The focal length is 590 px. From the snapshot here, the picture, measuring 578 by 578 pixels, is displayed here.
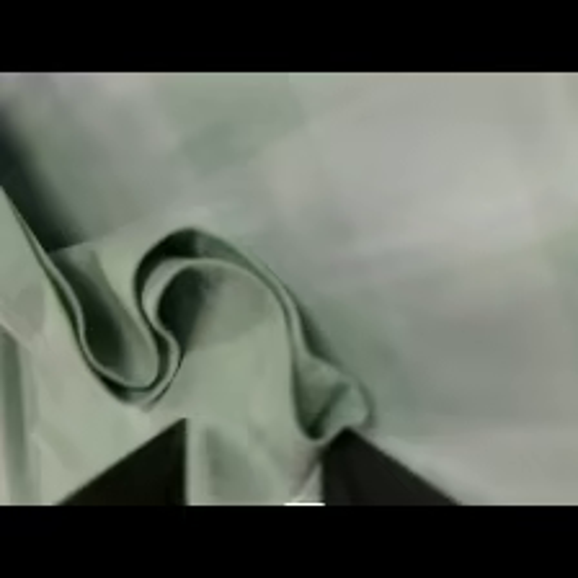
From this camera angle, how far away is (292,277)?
0.16 metres

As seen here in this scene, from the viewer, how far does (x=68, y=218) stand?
20.3 cm

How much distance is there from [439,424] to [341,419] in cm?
2.6

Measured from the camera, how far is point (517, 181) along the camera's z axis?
12.1cm

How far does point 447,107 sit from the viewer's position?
4.78 inches

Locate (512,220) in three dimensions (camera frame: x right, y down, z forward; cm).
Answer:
(5.5, -2.1, 12.5)

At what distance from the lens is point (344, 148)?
134 mm

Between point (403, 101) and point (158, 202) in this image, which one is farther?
point (158, 202)

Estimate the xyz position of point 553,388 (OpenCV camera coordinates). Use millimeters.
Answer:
(70, 16, 137)

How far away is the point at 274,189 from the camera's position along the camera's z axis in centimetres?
14.8

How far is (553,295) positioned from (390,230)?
37 millimetres

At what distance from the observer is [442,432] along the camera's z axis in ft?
0.51

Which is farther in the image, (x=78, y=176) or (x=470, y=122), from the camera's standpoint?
(x=78, y=176)

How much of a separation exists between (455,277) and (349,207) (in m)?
0.03

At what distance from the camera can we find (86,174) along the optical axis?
18.6 cm

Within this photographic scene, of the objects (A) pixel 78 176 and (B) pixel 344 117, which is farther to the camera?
(A) pixel 78 176

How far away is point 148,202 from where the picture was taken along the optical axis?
0.18 metres

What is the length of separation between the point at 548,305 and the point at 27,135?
0.531 ft

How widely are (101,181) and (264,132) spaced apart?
2.52 inches

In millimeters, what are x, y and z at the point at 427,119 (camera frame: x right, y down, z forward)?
(37, -42, 125)

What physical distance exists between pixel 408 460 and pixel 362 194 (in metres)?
0.08
